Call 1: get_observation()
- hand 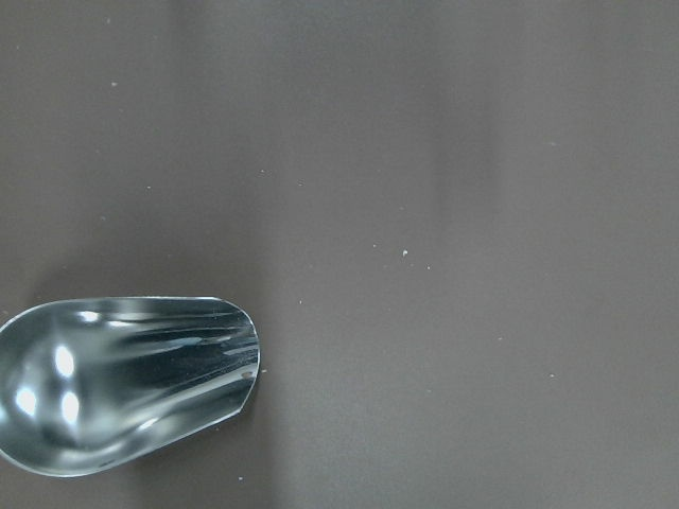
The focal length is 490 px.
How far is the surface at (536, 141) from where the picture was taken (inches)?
About 11.7 inches from the camera.
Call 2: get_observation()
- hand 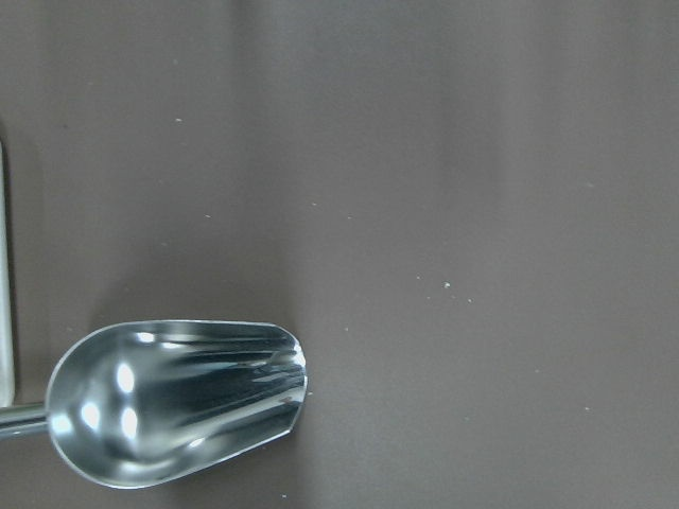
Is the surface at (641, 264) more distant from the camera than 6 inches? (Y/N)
Y
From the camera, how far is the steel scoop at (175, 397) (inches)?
Somewhere near 12.1 inches.
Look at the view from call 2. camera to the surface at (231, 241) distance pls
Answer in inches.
About 12.6 inches.
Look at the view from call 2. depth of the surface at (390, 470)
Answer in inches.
Somewhere near 12.7 inches.
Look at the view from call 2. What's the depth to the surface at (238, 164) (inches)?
Looks like 12.5 inches.
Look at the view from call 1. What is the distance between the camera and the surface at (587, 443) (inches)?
I'd estimate 12.3 inches.
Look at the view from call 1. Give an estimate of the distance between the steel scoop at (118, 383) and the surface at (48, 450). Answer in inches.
I'd say 1.9 inches.
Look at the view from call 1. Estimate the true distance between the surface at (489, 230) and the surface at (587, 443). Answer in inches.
Looks like 5.9 inches.
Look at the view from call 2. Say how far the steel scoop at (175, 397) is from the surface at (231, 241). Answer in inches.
Best guess: 4.1 inches.
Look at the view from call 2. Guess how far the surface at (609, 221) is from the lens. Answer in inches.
It's roughly 12.3 inches from the lens.
